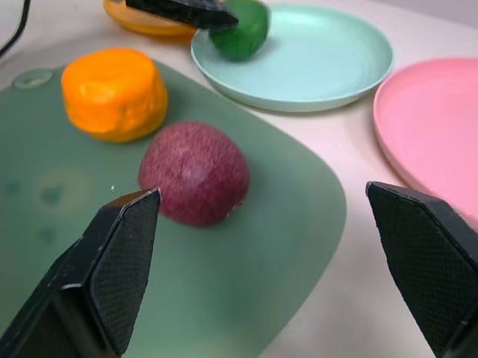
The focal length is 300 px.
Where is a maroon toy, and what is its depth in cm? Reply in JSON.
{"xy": [196, 173], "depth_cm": 14.9}
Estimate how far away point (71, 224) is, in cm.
18.6
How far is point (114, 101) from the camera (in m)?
0.19
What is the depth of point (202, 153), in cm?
15.2
